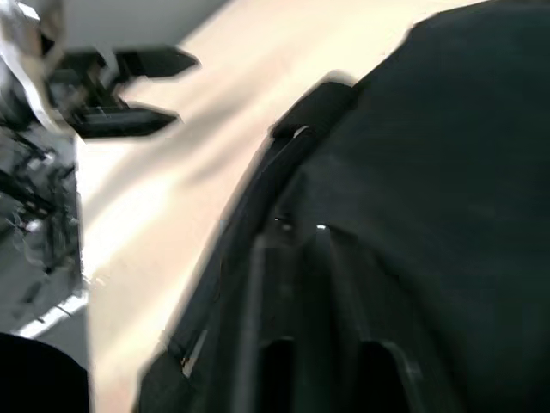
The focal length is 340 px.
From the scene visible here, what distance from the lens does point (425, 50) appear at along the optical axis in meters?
0.154

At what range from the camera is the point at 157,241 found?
27.1 centimetres

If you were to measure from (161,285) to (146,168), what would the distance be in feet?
0.510

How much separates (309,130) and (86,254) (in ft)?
0.882

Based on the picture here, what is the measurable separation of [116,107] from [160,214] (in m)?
0.093

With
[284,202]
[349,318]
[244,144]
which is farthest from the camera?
[244,144]

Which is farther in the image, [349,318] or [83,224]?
[83,224]

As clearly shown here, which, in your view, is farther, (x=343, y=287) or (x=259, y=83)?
(x=259, y=83)

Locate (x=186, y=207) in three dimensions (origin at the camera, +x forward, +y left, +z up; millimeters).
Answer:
(276, 72, -2)

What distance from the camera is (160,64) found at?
289 millimetres

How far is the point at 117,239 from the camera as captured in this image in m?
0.301

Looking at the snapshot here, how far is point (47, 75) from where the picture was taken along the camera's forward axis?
24.4 centimetres

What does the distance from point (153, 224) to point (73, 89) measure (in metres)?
0.120

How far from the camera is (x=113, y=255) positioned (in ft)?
0.950

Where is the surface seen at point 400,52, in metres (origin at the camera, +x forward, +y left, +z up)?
(0.160, -0.060, 0.073)

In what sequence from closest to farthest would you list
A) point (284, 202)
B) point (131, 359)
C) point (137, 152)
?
point (284, 202)
point (131, 359)
point (137, 152)

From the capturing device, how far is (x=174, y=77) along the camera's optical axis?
294 mm

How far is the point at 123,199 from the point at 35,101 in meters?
0.118

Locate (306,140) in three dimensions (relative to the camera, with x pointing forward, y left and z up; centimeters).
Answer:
(13.5, -1.3, 2.6)

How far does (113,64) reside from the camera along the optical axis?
0.276 meters

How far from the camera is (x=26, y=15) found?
21.4cm

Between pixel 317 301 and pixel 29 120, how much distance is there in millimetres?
287

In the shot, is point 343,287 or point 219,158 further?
point 219,158
